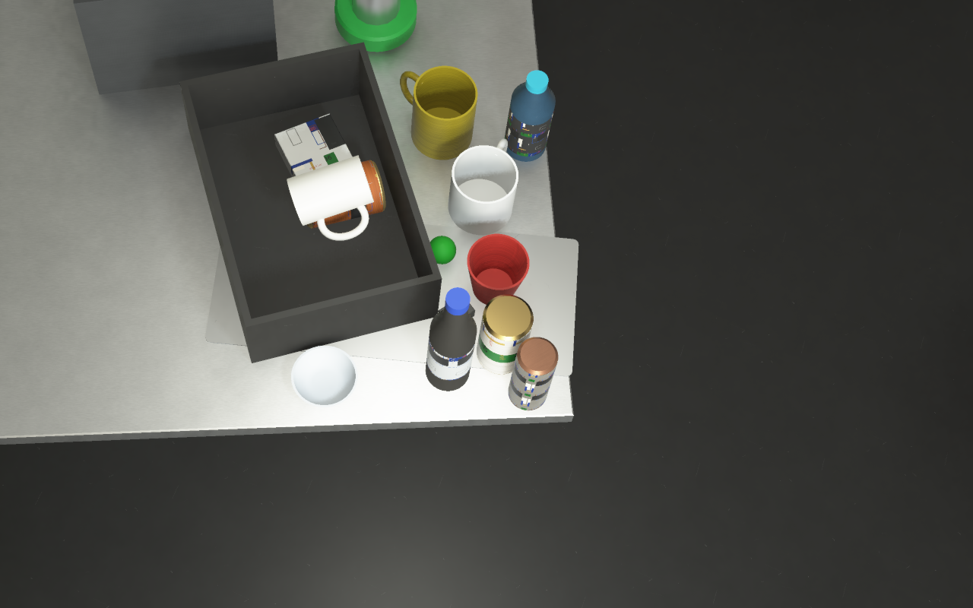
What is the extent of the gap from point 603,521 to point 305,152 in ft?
2.97

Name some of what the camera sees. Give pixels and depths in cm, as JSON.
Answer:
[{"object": "can", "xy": [503, 332], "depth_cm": 194.6}, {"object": "mug", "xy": [332, 195], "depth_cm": 199.6}]

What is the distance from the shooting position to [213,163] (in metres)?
2.15

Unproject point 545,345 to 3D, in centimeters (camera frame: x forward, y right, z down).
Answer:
(193.2, 7.5, 5.3)

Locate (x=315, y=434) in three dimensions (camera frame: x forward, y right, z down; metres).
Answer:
(2.670, -0.300, 0.229)

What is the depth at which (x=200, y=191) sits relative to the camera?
213.7cm

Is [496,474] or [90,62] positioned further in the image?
[496,474]

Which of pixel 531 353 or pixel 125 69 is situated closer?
pixel 531 353

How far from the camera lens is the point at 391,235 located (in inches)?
83.71

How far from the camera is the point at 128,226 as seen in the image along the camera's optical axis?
2.10 m

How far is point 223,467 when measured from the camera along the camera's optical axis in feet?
8.63

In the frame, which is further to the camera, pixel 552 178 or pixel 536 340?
pixel 552 178

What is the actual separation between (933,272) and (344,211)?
1.36 m

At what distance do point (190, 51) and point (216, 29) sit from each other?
6.0 centimetres

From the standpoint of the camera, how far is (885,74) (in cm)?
308.9

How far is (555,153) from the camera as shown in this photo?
116.11 inches

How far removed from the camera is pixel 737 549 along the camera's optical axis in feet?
8.67

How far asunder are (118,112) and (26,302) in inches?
12.51
